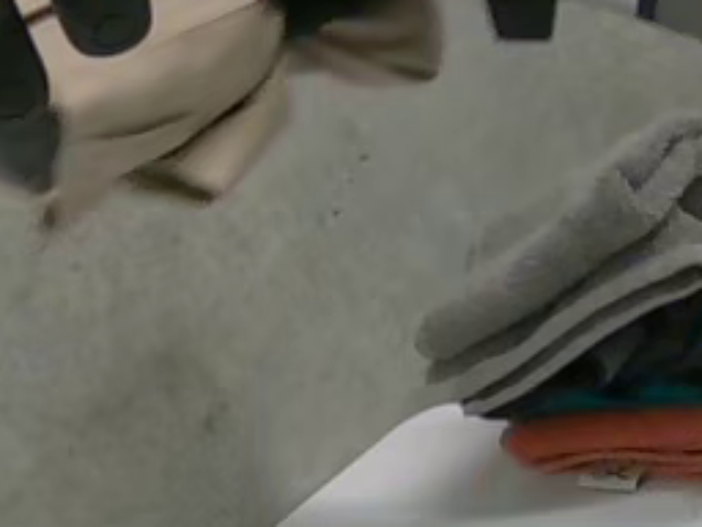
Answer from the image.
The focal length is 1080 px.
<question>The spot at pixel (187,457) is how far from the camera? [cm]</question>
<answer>84.9cm.</answer>
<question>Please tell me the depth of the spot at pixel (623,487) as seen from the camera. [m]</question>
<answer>Maybe 0.680m.</answer>
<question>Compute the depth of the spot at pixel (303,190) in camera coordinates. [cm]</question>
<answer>99.8cm, roughly.</answer>
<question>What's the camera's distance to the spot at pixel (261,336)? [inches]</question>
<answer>It's about 36.6in away.</answer>
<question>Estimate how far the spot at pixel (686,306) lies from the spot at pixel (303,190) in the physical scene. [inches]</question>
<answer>18.2in or so.</answer>
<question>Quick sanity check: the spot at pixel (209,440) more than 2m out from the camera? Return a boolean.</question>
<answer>False</answer>
